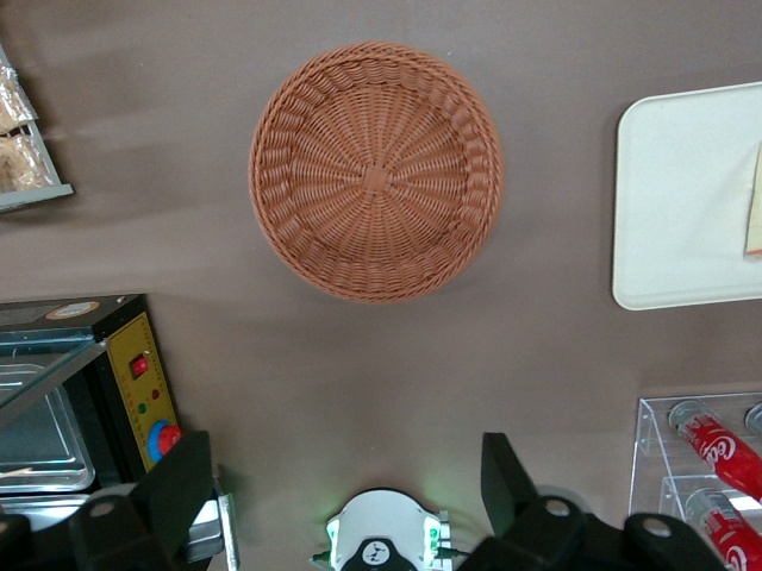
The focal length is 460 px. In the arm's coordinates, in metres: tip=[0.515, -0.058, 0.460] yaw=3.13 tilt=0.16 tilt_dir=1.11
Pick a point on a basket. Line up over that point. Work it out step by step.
Basket: pixel (374, 171)
Spot straight below the gripper: (396, 225)
Offset right in the picture ≈ -0.027 m
Offset up in the picture ≈ 0.067 m
Picture right, in the arm's axes = (cos(yaw), sin(yaw)) = (cos(3.13), sin(3.13)) = (-1.000, 0.012)
Picture up, in the arm's axes = (-sin(yaw), cos(yaw)) = (-0.012, -1.000)
Move = offset right × picture right + offset up × picture up = -0.027 × (-1.000, 0.012) + 0.067 × (-0.012, -1.000) = (0.026, -0.067) m
New position = tip + move = (0.515, -0.058) + (0.026, -0.067) = (0.541, -0.125) m
Distance to move = √(0.026² + (-0.067)²) = 0.072 m
Lined up before moving (within 0.02 m)? 0.072 ≥ 0.02, so no
